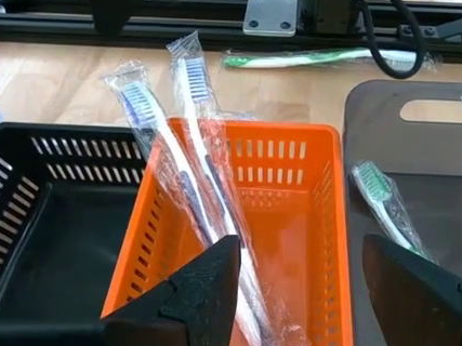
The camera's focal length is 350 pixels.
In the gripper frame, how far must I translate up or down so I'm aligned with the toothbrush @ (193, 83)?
41 mm up
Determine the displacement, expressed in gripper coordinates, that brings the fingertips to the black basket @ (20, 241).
176 mm to the left / 60 mm down / 109 mm forward
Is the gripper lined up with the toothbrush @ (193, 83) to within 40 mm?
no
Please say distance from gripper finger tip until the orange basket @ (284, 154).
roughly 129 mm
